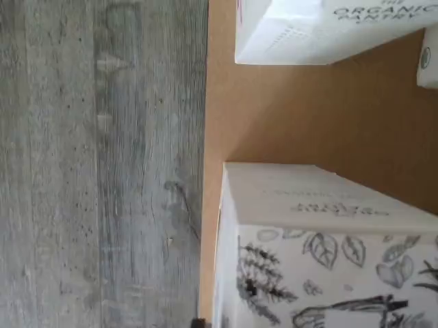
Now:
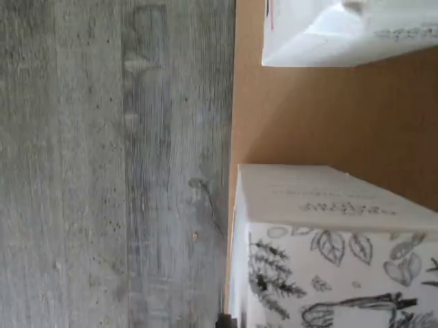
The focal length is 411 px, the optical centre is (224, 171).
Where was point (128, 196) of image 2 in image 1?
[100, 200]
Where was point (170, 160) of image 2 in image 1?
[145, 163]
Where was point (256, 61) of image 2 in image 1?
[231, 60]
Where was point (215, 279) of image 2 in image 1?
[191, 286]
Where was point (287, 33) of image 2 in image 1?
[252, 22]
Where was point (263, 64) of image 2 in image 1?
[236, 62]
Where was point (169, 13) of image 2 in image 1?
[143, 12]
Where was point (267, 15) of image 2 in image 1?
[238, 10]
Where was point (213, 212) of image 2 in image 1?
[189, 216]
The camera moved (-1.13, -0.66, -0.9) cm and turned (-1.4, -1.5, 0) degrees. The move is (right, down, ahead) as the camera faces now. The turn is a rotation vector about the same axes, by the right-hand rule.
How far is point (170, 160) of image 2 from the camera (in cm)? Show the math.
In image 1: (145, 163)
Lens distortion: small
Without the rotation = (145, 163) rotated by (1.4, 1.5, 0) degrees = (156, 153)
Shift in x = 156 - 170 = -14 px
Pixels from centre = 156 - 224 = -68 px
Depth = (focal length * move right - pixels from centre * move ahead) / shift = (411 * (-1.13) - (-68) * (-0.9)) / (-14) = (-464.43 - 61.2) / (-14) = -525.63 / (-14) = 37.5 cm
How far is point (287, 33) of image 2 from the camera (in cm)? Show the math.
In image 1: (252, 22)
Lens distortion: small
Without the rotation = (252, 22) rotated by (1.4, 1.5, 0) degrees = (263, 10)
Shift in x = 263 - 287 = -24 px
Pixels from centre = 263 - 224 = 39 px
Depth = (focal length * move right - pixels from centre * move ahead) / shift = (411 * (-1.13) - 39 * (-0.9)) / (-24) = (-464.43 - (-35.1)) / (-24) = -429.33 / (-24) = 17.9 cm
